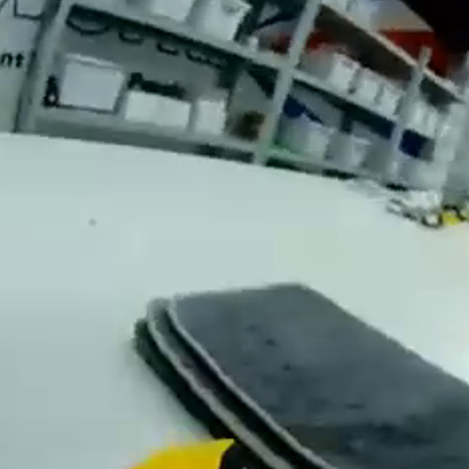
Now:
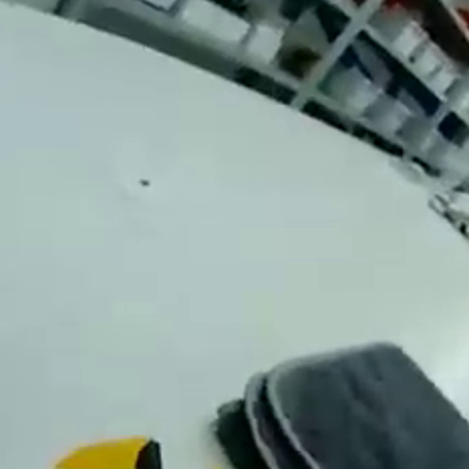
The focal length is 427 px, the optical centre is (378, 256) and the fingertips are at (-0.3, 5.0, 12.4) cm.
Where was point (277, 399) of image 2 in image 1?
[182, 323]
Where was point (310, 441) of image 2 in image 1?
[228, 363]
